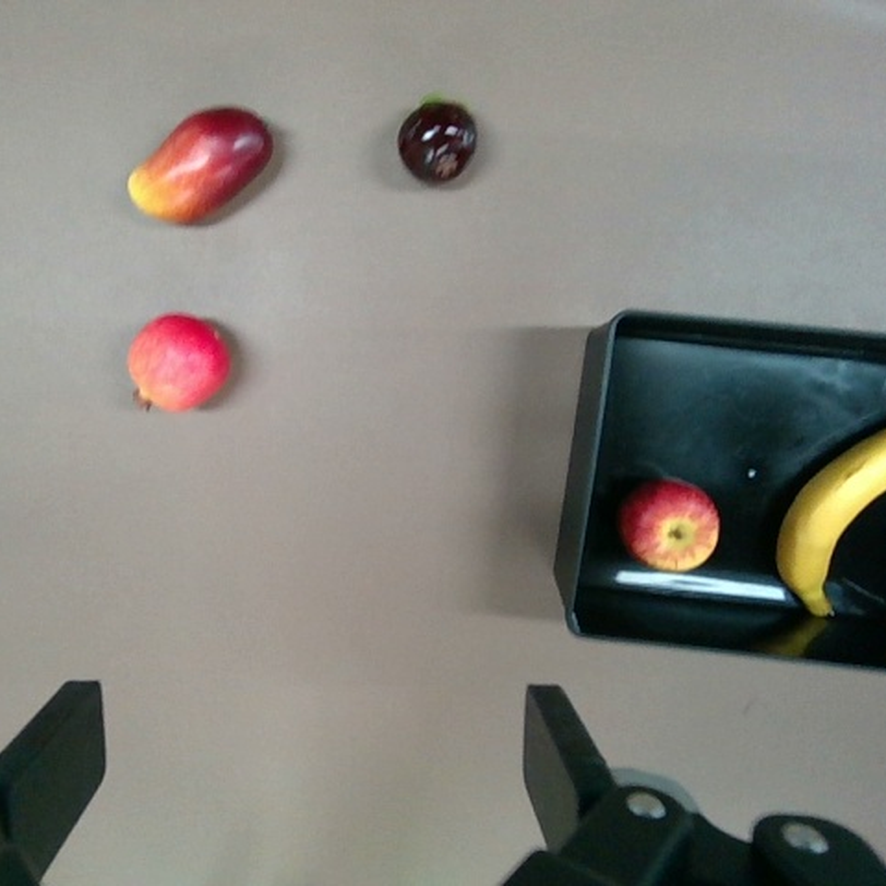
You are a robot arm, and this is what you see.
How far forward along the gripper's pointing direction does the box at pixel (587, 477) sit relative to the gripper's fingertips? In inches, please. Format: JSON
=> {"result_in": 14.4}
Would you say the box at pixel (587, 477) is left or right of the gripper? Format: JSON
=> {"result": "right"}
